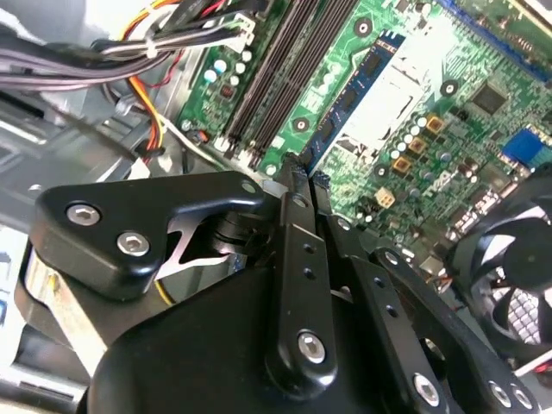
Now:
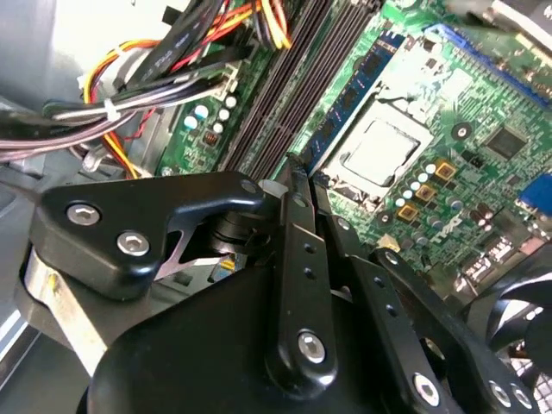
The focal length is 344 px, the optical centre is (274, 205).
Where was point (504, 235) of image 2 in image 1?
[489, 188]
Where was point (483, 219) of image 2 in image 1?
[470, 171]
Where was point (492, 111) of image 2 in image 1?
[476, 69]
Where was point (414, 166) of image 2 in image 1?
[407, 120]
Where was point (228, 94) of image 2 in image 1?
[245, 48]
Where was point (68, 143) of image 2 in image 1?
[112, 77]
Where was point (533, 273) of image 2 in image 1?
[512, 212]
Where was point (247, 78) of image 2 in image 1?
[261, 36]
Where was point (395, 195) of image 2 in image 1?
[390, 148]
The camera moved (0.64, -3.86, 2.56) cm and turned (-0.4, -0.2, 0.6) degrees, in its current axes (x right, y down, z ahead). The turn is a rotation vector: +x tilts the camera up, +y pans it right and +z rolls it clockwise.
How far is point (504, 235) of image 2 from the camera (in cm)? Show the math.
In image 1: (489, 188)
Lens distortion: small
With the camera's turn undone = (489, 188) rotated by (0.4, 0.2, -0.6) degrees = (491, 183)
Disparity in y = 183 − 235 = -52 px
Pixels from centre = 183 − 205 = -22 px
Depth = (focal length × move down − pixels from centre × move ahead) ÷ disparity = (344 × (-3.86) − (-22) × 2.56) ÷ (-52) = (-1327.84 − (-56.32)) ÷ (-52) = -1271.52 ÷ (-52) = 24.5 cm
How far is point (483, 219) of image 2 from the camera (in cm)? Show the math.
In image 1: (470, 171)
Lens distortion: small
With the camera's turn undone = (470, 171) rotated by (0.4, 0.2, -0.6) degrees = (471, 166)
Disparity in y = 166 − 219 = -53 px
Pixels from centre = 166 − 205 = -39 px
Depth = (focal length × move down − pixels from centre × move ahead) ÷ disparity = (344 × (-3.86) − (-39) × 2.56) ÷ (-53) = (-1327.84 − (-99.84)) ÷ (-53) = -1228 ÷ (-53) = 23.2 cm
